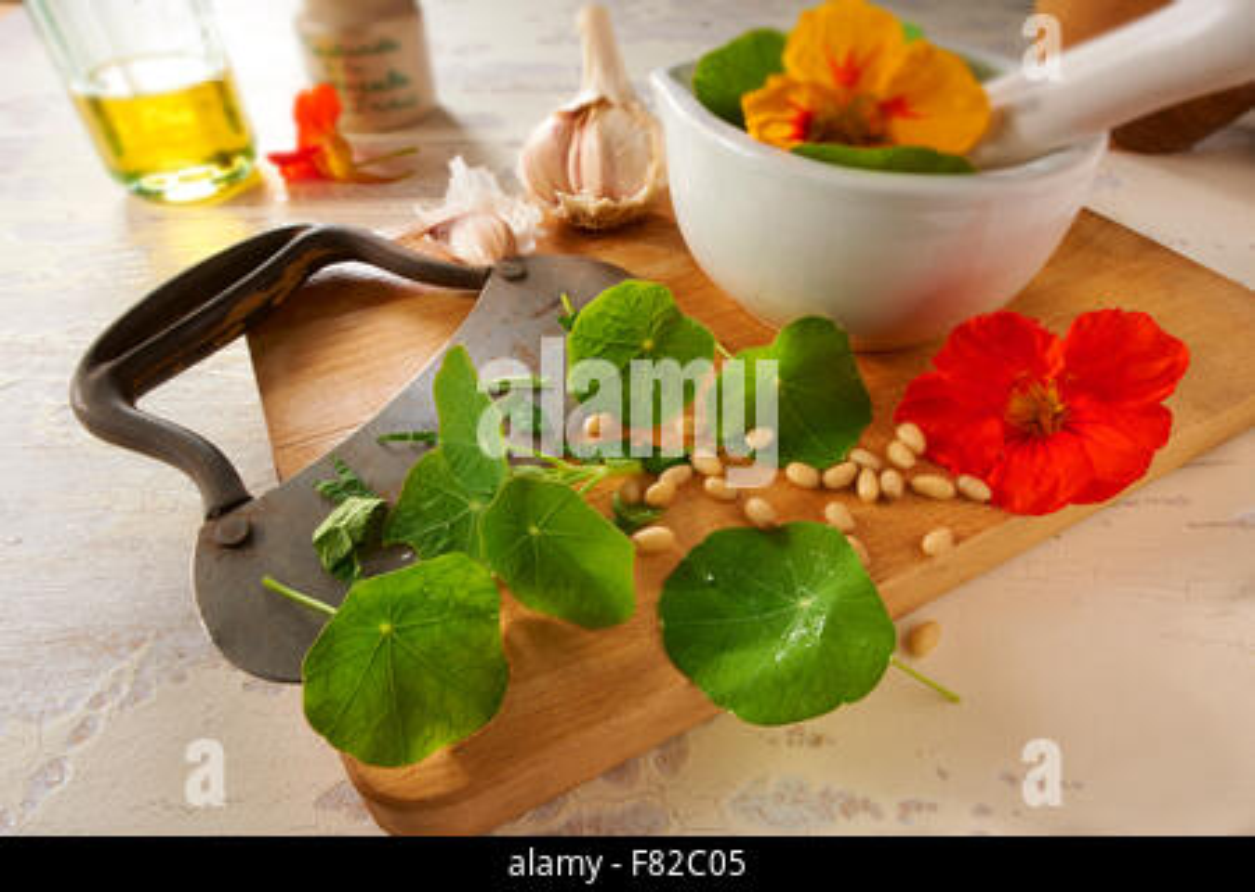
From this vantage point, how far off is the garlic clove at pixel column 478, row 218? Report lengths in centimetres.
36.3 cm
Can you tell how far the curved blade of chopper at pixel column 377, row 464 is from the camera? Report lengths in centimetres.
29.3 cm
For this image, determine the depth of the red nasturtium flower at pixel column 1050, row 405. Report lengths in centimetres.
29.4 cm
